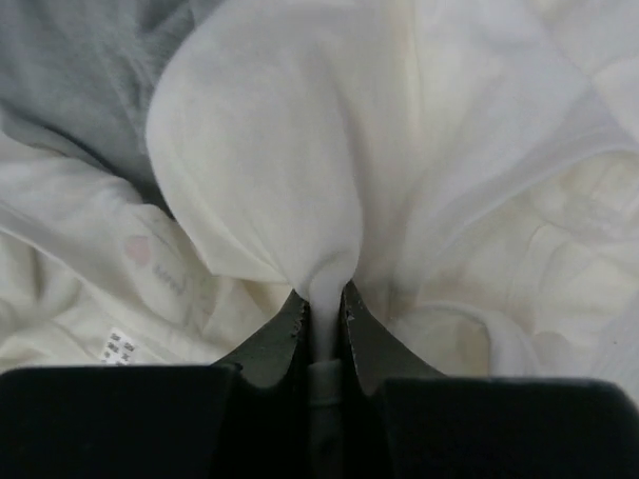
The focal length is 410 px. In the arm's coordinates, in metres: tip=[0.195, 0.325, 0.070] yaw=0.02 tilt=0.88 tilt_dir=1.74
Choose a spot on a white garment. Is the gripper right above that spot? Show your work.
White garment: pixel (97, 265)
Spot straight below the gripper: (344, 273)
Offset right in the picture ≈ -0.091 m
Offset up in the picture ≈ 0.005 m
Picture right, in the arm's axes = (cos(yaw), sin(yaw)) = (cos(0.02), sin(0.02)) = (1.000, 0.020)
Picture up, in the arm's axes = (-sin(yaw), cos(yaw)) = (-0.020, 1.000)
Move = offset right × picture right + offset up × picture up = -0.091 × (1.000, 0.020) + 0.005 × (-0.020, 1.000) = (-0.091, 0.003) m
Goal = tip + move = (0.195, 0.325) + (-0.091, 0.003) = (0.104, 0.328) m
Distance to move = √((-0.091)² + 0.003²) = 0.091 m
Lined up (within 0.02 m)? 0.091 ≥ 0.02, so no
